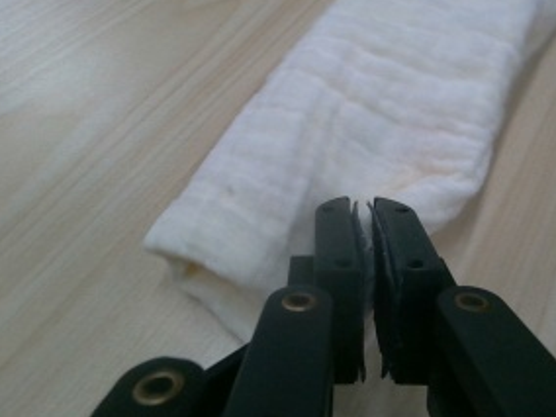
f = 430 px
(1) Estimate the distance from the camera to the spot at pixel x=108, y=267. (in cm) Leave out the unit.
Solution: 12.1
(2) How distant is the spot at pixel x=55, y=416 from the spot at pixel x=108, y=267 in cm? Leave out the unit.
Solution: 3.7
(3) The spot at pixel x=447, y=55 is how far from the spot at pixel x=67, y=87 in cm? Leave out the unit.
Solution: 13.6
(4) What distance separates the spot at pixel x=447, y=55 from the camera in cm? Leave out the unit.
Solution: 15.0
